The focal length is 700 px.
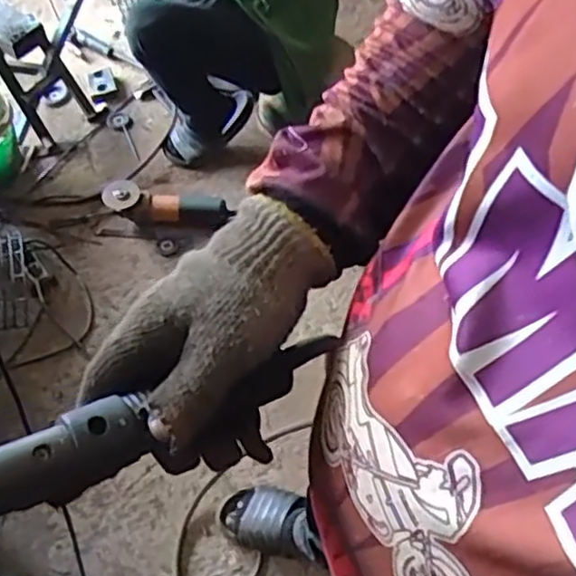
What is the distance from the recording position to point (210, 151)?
1670 mm

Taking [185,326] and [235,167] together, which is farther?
[235,167]

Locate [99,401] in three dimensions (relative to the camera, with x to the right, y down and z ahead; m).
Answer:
(-0.094, 0.057, 0.341)

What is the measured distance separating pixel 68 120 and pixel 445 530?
1661mm

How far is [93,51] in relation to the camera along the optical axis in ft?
6.23

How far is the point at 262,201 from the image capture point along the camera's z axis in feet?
1.19

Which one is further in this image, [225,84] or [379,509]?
[225,84]

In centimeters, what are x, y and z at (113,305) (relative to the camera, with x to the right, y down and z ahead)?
(-37.7, 3.7, 147.3)

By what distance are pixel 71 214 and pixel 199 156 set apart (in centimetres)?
33.8

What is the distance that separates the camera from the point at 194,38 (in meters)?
1.37

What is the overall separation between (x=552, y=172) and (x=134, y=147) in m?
1.59

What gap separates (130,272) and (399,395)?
4.269 ft

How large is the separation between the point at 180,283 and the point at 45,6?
76.80 inches

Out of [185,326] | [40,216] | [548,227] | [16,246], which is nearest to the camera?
[548,227]

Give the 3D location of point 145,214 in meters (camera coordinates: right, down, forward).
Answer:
(-0.324, -0.168, 1.549)

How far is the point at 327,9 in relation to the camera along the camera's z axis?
4.985 feet

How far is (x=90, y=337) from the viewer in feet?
4.70

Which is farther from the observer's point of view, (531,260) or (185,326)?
(185,326)

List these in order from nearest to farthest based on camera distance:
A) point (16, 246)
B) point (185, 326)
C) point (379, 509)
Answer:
point (379, 509), point (185, 326), point (16, 246)

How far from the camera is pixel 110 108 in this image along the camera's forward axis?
1.77 m

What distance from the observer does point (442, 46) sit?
0.37 metres

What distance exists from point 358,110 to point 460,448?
7.40 inches

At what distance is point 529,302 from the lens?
0.25 meters
